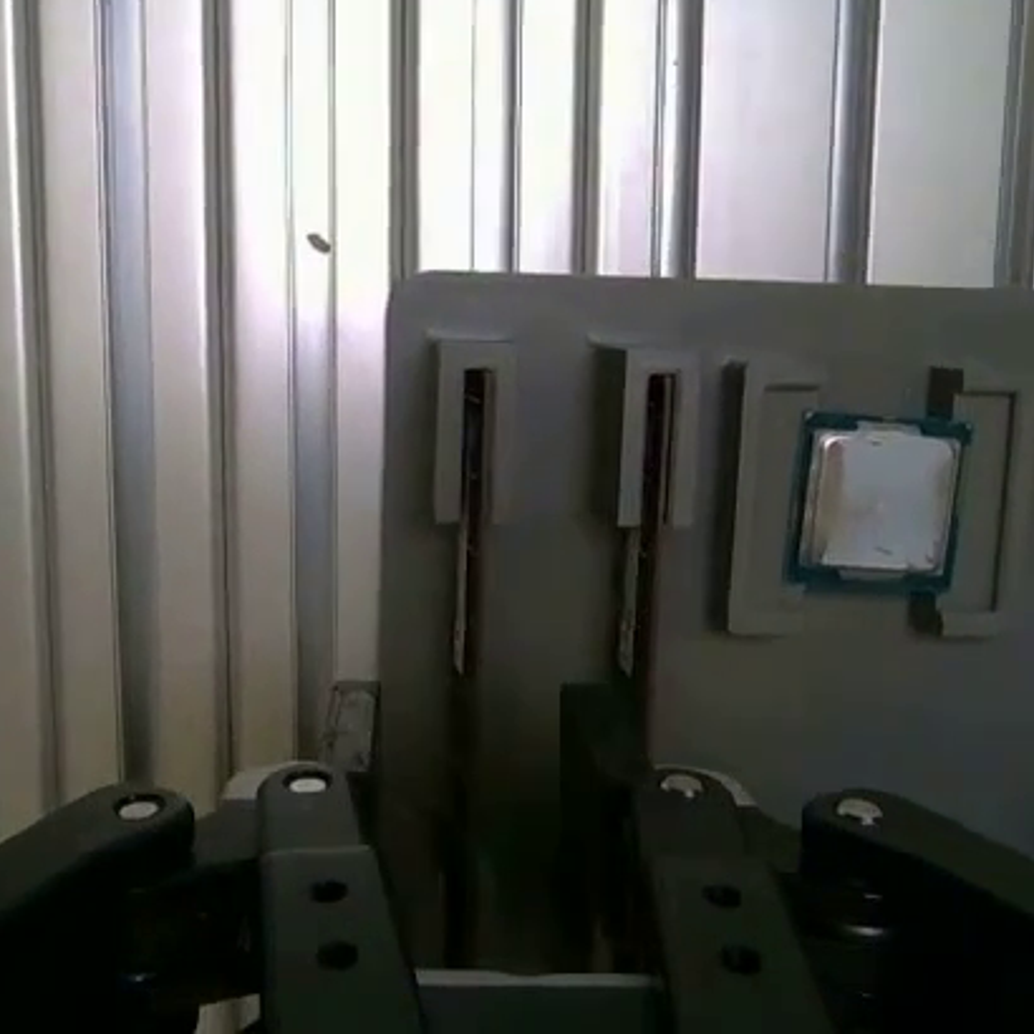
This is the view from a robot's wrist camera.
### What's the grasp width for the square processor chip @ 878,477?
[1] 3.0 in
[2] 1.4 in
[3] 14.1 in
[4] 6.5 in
[2] 1.4 in

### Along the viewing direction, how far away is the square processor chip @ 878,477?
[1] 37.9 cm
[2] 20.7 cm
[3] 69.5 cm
[2] 20.7 cm

